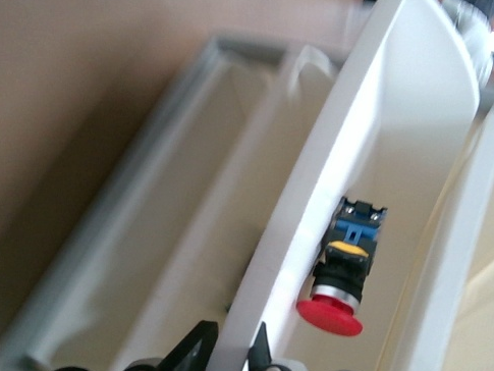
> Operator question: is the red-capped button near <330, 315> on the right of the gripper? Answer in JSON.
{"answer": true}
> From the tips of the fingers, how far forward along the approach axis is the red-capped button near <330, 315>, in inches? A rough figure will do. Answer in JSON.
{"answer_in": 2}
